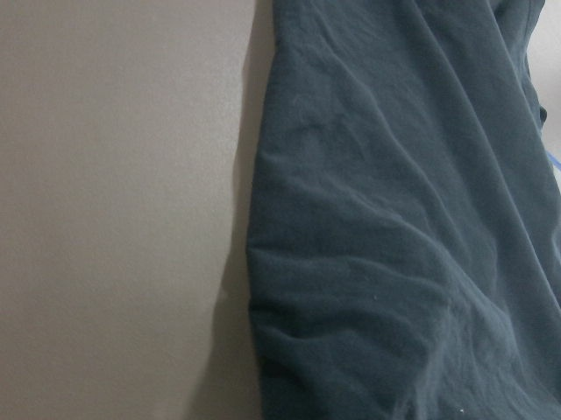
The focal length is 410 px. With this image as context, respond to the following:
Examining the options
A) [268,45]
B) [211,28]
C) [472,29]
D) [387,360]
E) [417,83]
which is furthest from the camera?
[472,29]

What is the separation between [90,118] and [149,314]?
0.260 ft

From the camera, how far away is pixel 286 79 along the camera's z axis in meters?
0.21

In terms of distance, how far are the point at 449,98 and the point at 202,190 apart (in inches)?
8.09

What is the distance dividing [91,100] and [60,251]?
0.198ft

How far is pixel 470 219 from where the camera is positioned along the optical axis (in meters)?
0.29

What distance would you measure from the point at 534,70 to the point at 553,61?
8.7cm

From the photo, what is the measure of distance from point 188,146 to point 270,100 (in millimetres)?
53

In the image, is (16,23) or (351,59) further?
(351,59)

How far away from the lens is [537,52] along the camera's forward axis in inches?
20.09

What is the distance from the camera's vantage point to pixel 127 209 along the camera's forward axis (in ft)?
0.52

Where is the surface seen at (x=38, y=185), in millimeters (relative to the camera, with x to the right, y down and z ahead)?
(-85, -9, 142)

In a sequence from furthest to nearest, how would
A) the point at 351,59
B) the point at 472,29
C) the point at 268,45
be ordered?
the point at 472,29, the point at 351,59, the point at 268,45

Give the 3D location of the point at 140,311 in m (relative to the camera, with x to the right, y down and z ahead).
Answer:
(-0.053, 0.038, 0.154)

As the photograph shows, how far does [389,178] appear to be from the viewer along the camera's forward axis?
237mm

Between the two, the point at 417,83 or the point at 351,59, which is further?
the point at 417,83

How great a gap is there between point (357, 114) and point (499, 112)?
0.16 m

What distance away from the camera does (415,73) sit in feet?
0.93

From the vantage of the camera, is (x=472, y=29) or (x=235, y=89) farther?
(x=472, y=29)

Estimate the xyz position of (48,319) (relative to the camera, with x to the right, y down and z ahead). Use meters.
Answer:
(-0.078, 0.036, 0.136)

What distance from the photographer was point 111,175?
15.8 cm

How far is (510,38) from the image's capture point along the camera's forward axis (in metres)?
0.39

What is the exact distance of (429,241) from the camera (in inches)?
8.87
